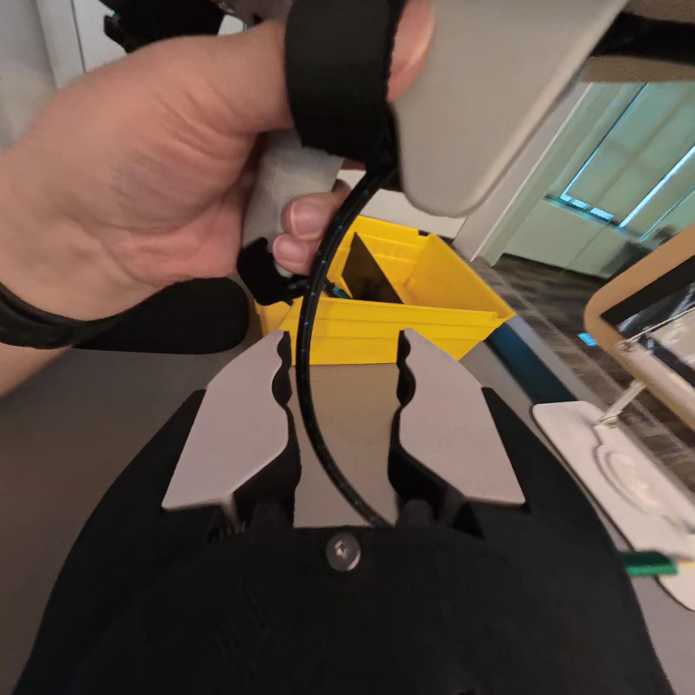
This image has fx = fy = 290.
> So how far away from us is the spot at pixel (535, 158) in this picture (centimeters)?
about 265.7 centimeters
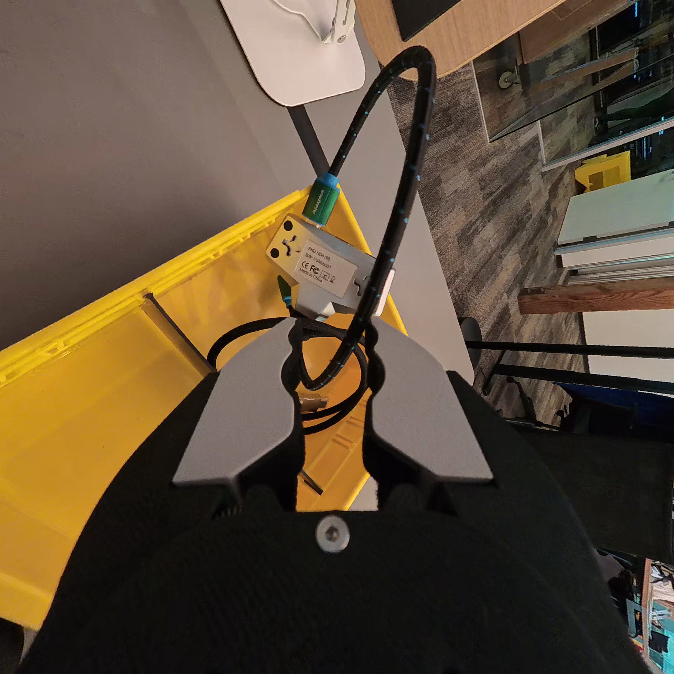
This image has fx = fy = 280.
> So how far away from us is the spot at pixel (315, 428) in this picture (centimeters)?
about 27.7 centimeters
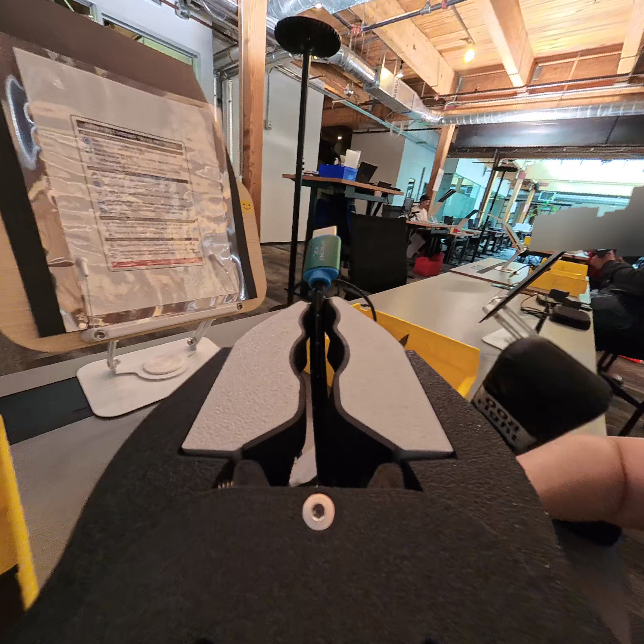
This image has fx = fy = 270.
> So how far away from us is the spot at pixel (591, 450) in this picture (centimeters)?
about 33.0 centimeters
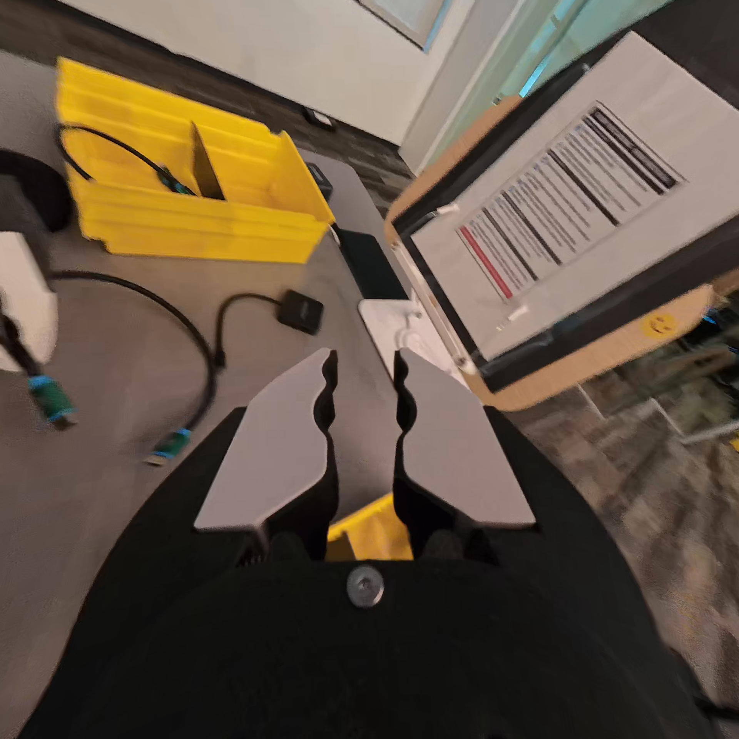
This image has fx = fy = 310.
> So how far away from us is the spot at pixel (390, 661) in this picture (centimeters)?
about 4.2 centimeters
